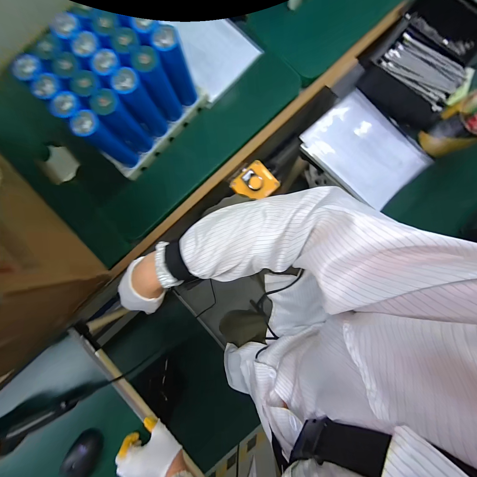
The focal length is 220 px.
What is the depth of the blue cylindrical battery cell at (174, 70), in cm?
37.4
